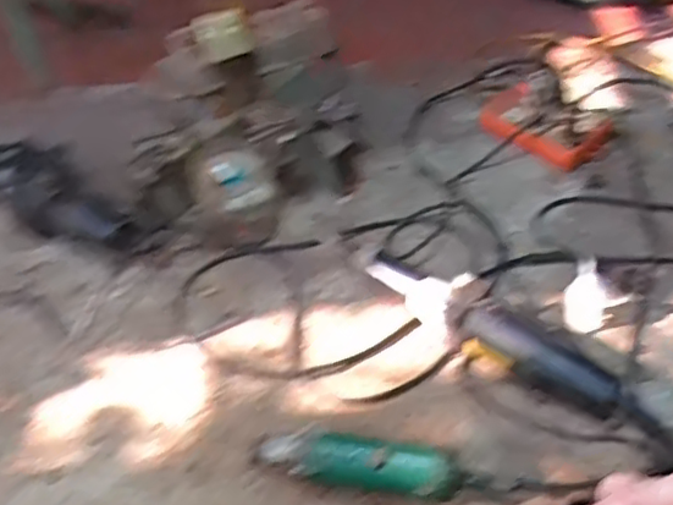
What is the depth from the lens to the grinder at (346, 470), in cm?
70.7
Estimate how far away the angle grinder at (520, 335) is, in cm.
82.4
